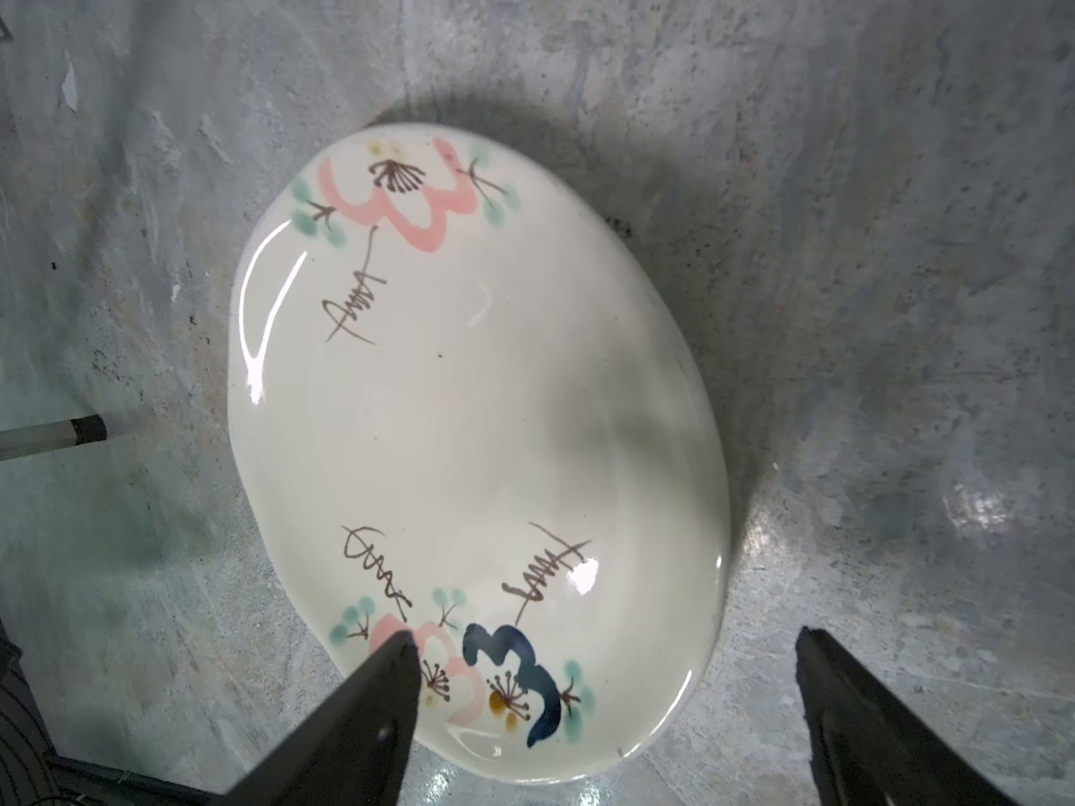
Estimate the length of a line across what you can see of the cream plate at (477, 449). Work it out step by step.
Real span ≈ 19.0 cm
Opposite edges: (352, 135), (605, 768)
Span in pixels = √((605 − 352)² + (768 − 135)²) = 682 px
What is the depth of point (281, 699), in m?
0.260
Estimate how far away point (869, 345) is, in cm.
10.5
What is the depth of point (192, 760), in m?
0.335
